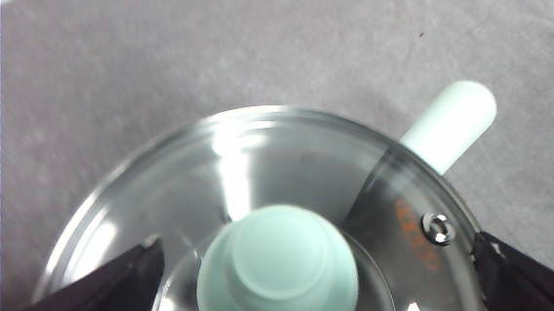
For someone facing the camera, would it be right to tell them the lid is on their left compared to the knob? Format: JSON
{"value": "yes"}
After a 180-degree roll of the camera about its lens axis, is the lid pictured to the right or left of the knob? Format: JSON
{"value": "left"}
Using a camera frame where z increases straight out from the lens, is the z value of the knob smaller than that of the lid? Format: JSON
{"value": "yes"}
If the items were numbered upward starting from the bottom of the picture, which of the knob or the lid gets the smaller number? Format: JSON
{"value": "the knob"}
